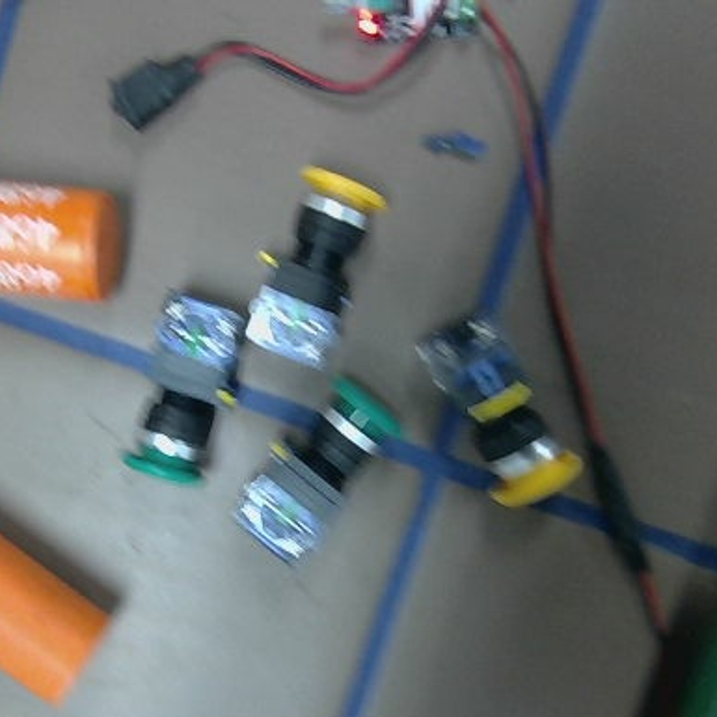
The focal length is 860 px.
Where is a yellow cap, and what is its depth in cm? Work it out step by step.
Location: (343, 187)
Edge pixels: (303, 173), (384, 206)
Apparent size = √((384 - 303)² + (206 - 173)²) = 87 px
True size ≈ 3.7 cm
Distance = focal length × true size / apparent size = 860 × 3.7 / 87 = 36.6 cm
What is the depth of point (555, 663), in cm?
38.9
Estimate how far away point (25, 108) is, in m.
0.38
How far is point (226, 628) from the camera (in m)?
0.40
